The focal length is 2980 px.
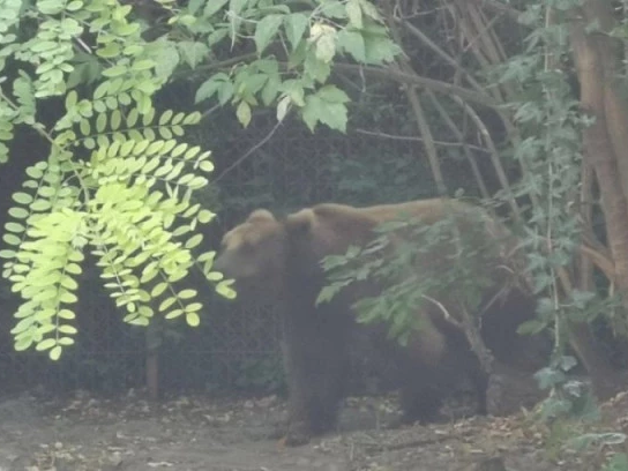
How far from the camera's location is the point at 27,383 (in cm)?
1878

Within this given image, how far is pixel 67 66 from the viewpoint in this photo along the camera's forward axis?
7947 mm

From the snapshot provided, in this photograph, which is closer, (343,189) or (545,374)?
(545,374)

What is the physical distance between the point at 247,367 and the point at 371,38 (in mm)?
10326

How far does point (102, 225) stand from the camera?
25.4ft

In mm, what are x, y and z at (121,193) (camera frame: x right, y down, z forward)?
(-497, -109, 7713)

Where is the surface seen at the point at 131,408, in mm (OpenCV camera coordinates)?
(-1106, 1043, 18012)

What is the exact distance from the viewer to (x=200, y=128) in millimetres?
17467

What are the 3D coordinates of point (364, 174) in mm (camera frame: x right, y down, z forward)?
(293, -353, 17376)

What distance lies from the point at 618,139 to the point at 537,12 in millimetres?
1220

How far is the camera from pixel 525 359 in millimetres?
16160

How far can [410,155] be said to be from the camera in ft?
57.0

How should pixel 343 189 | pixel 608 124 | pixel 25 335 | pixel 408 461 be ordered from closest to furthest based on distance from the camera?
pixel 25 335
pixel 608 124
pixel 408 461
pixel 343 189

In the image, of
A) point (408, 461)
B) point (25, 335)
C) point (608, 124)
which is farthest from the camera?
point (408, 461)

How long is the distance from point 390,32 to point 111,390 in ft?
24.4

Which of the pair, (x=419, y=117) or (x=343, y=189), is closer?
(x=419, y=117)

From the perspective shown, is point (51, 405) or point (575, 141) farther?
point (51, 405)

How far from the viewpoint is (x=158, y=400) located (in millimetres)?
18216

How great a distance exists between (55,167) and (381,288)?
271 inches

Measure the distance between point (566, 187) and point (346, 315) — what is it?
6526 mm

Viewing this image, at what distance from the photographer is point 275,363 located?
18.0 meters

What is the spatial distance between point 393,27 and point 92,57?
2974 millimetres

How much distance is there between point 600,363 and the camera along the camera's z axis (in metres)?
14.6
